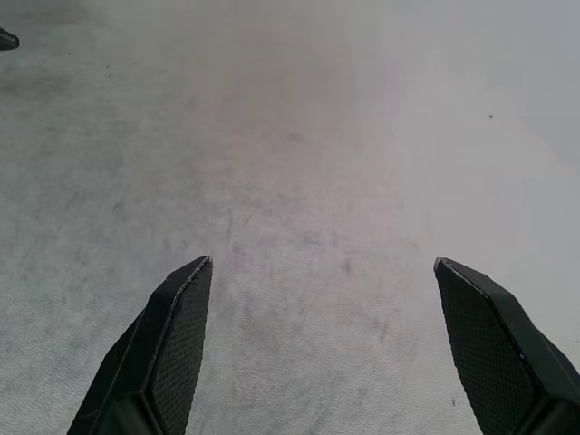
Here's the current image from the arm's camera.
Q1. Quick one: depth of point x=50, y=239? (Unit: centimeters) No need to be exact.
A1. Approximately 15 centimeters

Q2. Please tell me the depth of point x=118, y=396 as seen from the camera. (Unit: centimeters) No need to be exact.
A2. Approximately 6 centimeters

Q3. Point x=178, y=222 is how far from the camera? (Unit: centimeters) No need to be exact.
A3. Approximately 17 centimeters

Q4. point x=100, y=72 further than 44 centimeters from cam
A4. No

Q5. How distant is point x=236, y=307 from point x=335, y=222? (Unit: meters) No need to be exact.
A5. Approximately 0.06 meters

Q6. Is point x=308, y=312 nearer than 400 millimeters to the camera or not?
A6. Yes

